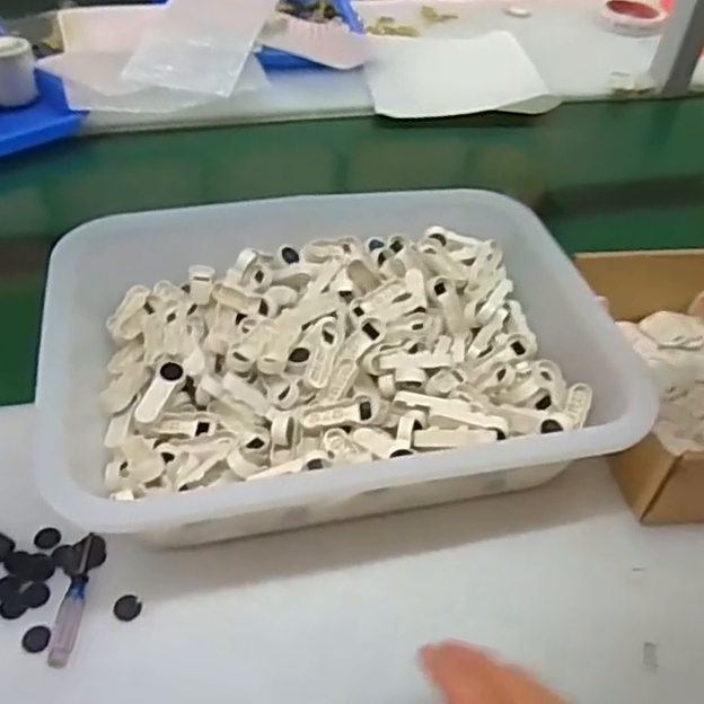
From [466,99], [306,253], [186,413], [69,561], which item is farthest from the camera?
[466,99]

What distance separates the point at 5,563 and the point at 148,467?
0.100 m

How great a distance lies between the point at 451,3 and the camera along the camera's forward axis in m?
1.078

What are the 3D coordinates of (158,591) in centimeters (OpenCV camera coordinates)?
(-11.1, 13.8, 42.1)

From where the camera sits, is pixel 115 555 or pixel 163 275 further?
pixel 163 275

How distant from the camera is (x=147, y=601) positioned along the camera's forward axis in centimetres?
41.4

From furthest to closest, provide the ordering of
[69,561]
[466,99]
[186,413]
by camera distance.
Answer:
[466,99], [186,413], [69,561]

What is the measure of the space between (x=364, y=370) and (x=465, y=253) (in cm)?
14.0

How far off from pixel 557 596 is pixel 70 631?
0.277 metres

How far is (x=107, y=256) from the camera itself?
52.3cm

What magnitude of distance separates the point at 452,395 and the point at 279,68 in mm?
541

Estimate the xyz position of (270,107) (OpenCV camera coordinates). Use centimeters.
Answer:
(-9.2, -27.5, 82.4)

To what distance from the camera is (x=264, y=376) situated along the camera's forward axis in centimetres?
47.9

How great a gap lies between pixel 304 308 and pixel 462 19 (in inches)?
28.54

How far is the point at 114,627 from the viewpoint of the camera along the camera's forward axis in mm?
400

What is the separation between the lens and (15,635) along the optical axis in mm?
395

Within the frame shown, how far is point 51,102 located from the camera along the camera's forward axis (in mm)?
843

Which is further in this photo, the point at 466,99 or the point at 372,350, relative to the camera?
the point at 466,99

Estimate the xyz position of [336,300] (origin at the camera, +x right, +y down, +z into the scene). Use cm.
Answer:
(-1.1, -3.7, 52.5)

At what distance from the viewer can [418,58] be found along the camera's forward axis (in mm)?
914

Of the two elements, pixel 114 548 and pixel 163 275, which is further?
pixel 163 275

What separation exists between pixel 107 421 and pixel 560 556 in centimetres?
29.6

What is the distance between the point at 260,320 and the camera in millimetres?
509
